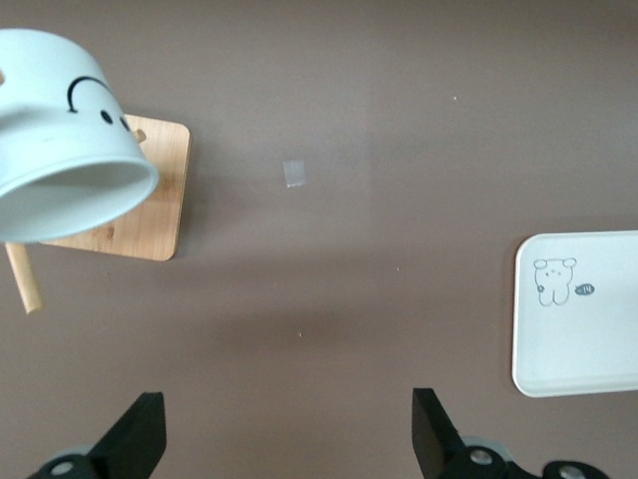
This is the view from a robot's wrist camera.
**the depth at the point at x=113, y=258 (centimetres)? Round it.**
Approx. 49 cm

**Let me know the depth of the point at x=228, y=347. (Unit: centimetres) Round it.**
Approx. 52 cm

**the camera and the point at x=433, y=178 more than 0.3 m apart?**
Yes

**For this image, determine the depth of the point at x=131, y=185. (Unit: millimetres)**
Approx. 275 mm

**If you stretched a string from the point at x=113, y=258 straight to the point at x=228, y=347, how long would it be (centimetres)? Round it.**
Approx. 17 cm

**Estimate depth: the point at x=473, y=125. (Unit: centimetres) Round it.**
Approx. 52 cm

